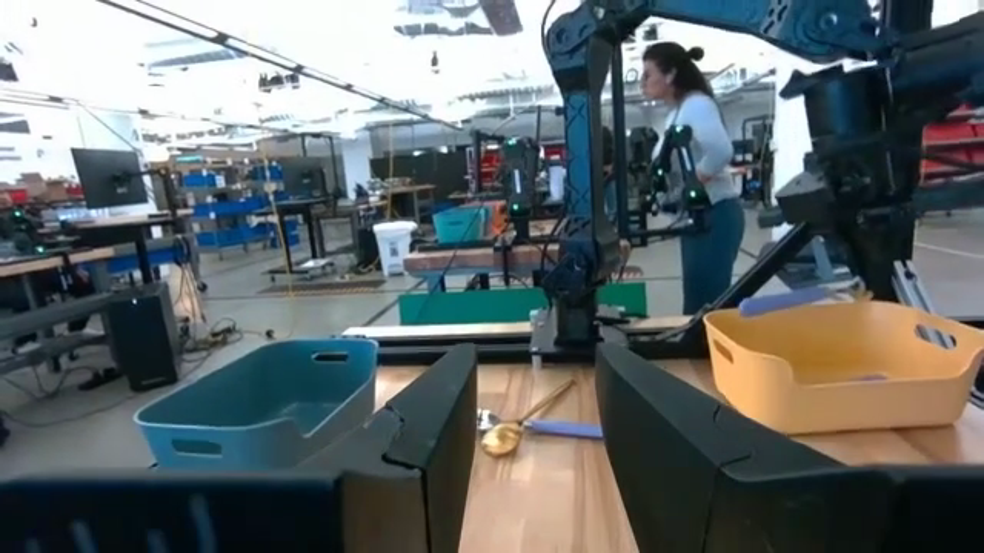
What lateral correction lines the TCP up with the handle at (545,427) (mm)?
right 36 millimeters
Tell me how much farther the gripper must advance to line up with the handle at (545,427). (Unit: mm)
306 millimeters
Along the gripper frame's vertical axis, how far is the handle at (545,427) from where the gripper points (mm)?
down 241 millimeters
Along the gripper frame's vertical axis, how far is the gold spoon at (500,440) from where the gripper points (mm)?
down 242 millimeters
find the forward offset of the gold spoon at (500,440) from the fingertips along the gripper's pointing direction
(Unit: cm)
28.9 centimeters
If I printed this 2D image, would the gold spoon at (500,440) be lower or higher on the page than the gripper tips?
lower
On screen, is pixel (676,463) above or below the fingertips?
below
